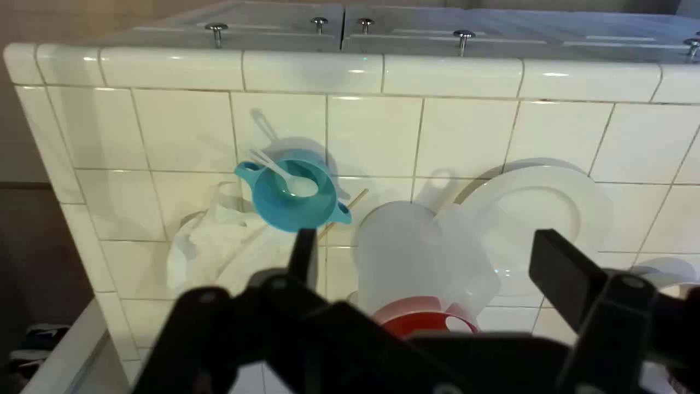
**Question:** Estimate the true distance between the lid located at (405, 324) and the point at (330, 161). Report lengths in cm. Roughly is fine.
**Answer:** 23

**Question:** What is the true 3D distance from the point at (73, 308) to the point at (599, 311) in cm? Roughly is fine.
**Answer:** 227

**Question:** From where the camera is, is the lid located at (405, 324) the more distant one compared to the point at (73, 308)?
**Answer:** No.

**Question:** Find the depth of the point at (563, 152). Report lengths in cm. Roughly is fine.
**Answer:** 50

